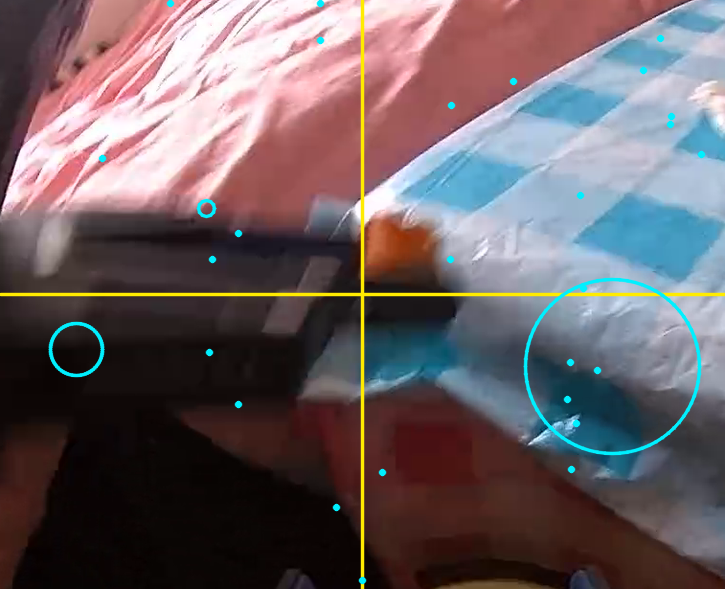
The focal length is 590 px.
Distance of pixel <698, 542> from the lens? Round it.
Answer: Its depth is about 21 centimeters.
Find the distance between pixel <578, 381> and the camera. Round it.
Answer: Approximately 24 centimeters.
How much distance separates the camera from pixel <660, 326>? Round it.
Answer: The depth is 20 centimeters.
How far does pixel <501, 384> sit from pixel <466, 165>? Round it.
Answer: About 13 centimeters apart.
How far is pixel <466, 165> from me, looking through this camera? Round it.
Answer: The depth is 33 centimeters.
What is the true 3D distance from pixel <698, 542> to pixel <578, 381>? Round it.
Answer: About 9 centimeters, straight-line.
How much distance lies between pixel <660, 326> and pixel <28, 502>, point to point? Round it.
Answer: roughly 21 centimeters
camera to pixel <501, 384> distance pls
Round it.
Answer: The depth is 28 centimeters.
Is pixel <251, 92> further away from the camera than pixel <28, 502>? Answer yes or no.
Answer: yes
